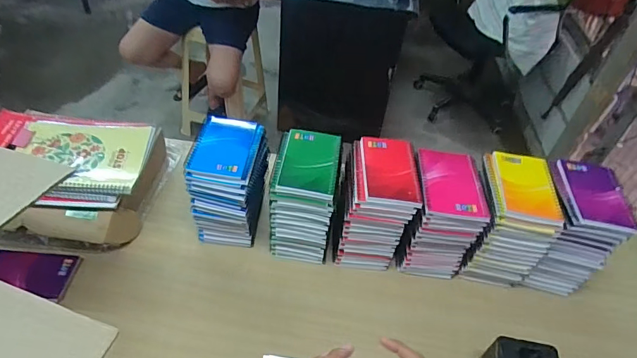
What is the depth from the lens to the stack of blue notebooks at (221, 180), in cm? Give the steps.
Edges: (232, 118), (215, 243)
True size across the line of sight: about 20.6 cm
Apparent size = sqrt((232 - 215)^2 + (243 - 118)^2) = 126 px
Focal length: about 420 px
Depth = focal length * true size / apparent size = 420 * 20.6 / 126 = 68.7 cm
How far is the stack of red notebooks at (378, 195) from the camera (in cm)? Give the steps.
Edges: (391, 138), (373, 269)
True size across the line of sight: about 21.5 cm
Apparent size = sqrt((391 - 373)^2 + (269 - 138)^2) = 132 px
Depth = focal length * true size / apparent size = 420 * 21.5 / 132 = 68.4 cm
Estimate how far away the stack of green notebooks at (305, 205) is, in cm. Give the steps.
Edges: (310, 130), (291, 259)
True size across the line of sight: about 21.0 cm
Apparent size = sqrt((310 - 291)^2 + (259 - 130)^2) = 130 px
Depth = focal length * true size / apparent size = 420 * 21.0 / 130 = 67.8 cm
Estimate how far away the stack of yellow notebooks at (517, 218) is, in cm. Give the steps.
Edges: (532, 156), (505, 286)
True size across the line of sight: about 21.4 cm
Apparent size = sqrt((532 - 505)^2 + (286 - 156)^2) = 133 px
Depth = focal length * true size / apparent size = 420 * 21.4 / 133 = 67.6 cm
